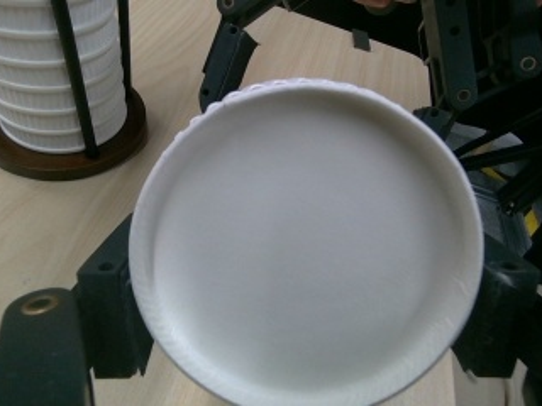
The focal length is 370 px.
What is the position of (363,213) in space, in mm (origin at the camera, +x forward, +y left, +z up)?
(71, -18, -2)

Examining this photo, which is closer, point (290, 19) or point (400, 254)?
point (400, 254)

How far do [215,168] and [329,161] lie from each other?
21 mm

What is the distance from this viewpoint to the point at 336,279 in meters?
0.073

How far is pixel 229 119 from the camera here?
0.212ft

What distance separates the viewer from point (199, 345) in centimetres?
7.4

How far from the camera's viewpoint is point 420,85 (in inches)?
16.40

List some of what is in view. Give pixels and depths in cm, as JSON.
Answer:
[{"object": "cup", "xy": [305, 241], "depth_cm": 7.2}]

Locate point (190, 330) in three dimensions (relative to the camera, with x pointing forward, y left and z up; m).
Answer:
(0.074, 0.016, -0.026)

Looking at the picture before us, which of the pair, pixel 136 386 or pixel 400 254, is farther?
pixel 136 386

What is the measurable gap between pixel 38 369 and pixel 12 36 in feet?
0.567

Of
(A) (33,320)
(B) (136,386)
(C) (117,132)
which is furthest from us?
(C) (117,132)

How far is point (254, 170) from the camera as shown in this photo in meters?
0.069

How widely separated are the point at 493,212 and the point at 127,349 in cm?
148.7

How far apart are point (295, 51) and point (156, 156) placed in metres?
0.219

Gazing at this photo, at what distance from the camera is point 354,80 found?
1.268 ft

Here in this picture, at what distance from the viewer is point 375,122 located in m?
0.066

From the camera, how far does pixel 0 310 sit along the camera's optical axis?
0.170 m
